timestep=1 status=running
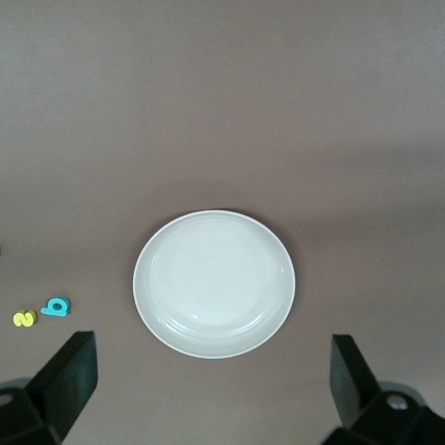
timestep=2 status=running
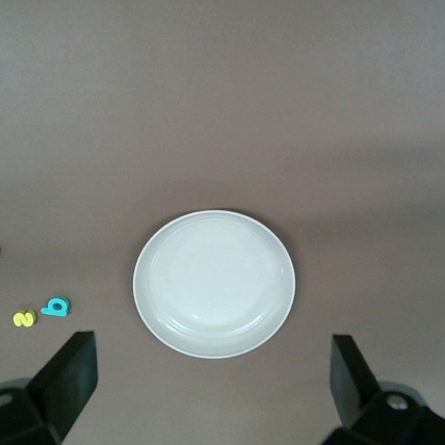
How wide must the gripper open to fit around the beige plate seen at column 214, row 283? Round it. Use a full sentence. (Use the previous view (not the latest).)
The beige plate seen at column 214, row 283 has a width of 20 cm.

